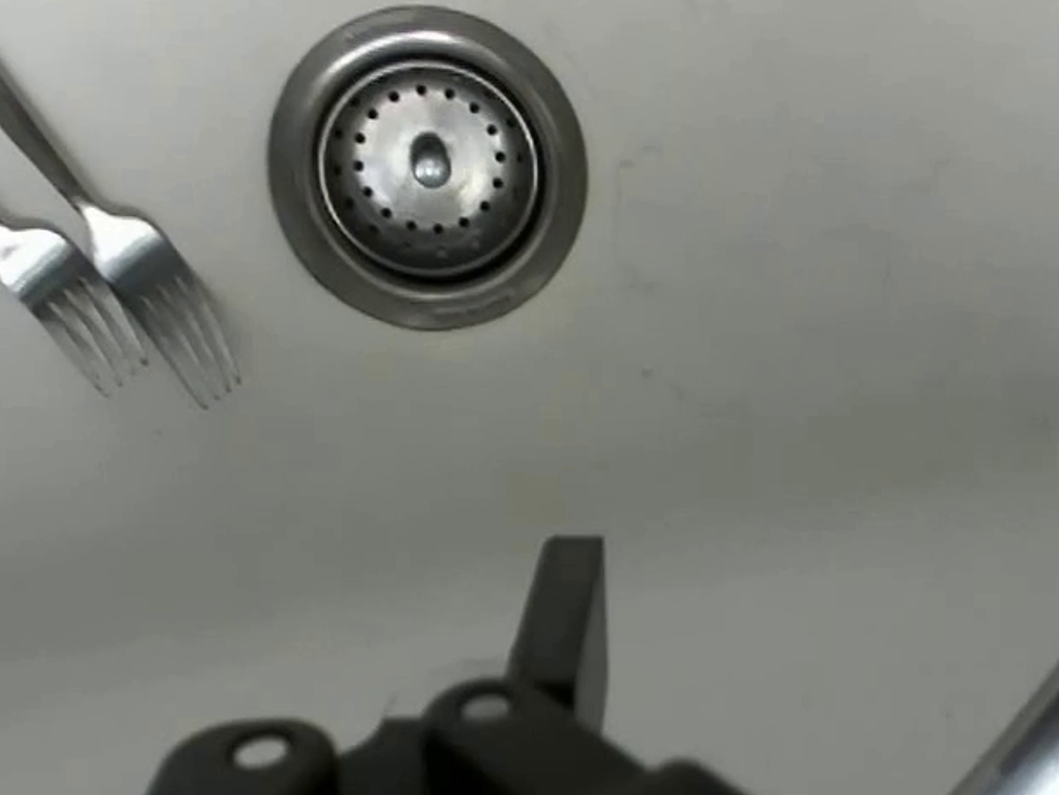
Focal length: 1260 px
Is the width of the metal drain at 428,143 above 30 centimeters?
Nope
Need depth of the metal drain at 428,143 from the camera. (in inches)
18.1 inches
